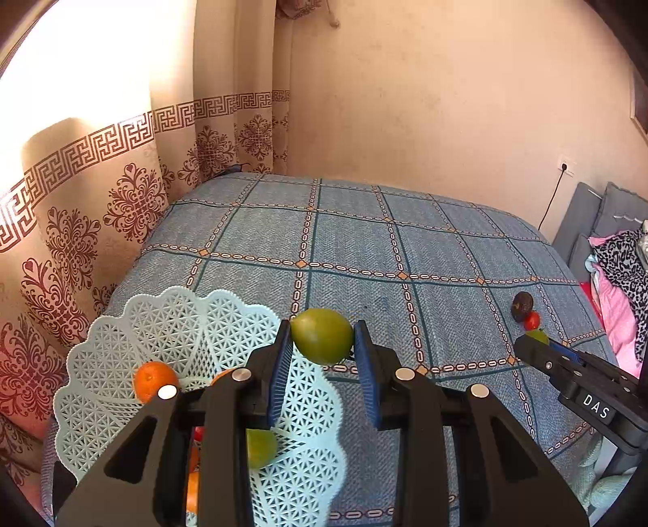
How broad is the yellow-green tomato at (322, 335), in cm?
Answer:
About 2.6 cm
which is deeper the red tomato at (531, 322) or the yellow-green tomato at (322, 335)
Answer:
The red tomato
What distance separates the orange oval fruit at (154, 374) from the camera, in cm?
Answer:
About 14.4 cm
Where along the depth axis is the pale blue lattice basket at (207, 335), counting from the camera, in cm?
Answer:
About 18.9 cm
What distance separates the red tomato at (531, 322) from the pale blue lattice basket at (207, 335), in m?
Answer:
About 0.374 m
